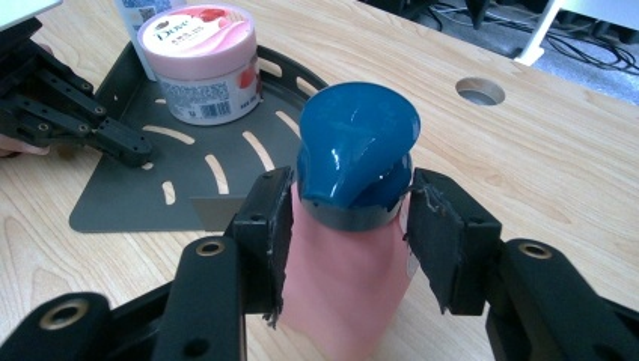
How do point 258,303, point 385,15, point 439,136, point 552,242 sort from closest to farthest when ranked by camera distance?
point 258,303
point 552,242
point 439,136
point 385,15

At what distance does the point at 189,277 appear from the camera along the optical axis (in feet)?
0.198

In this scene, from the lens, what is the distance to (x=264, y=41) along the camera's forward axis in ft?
1.331

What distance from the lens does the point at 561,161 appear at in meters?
0.278

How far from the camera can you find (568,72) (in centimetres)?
141.1

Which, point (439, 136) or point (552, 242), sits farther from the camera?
point (439, 136)

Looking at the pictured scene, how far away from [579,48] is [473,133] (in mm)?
1740

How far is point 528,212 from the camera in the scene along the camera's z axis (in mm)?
245

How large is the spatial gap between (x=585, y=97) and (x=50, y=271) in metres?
0.489

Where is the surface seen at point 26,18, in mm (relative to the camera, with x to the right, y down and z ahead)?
(-178, -98, 198)

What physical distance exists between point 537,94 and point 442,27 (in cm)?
156.7

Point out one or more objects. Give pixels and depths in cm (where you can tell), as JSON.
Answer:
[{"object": "round white jar", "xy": [204, 63], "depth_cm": 25.3}, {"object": "pink bottle", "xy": [342, 294]}, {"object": "blue cap", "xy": [354, 142]}]

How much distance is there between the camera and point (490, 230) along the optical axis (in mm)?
71

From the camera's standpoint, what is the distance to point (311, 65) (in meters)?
0.370

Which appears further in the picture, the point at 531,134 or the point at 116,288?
the point at 531,134

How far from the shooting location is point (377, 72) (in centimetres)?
36.2

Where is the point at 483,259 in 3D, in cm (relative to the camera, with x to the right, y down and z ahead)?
(3.7, 1.8, 7.3)

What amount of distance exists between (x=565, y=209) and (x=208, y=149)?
0.289 meters
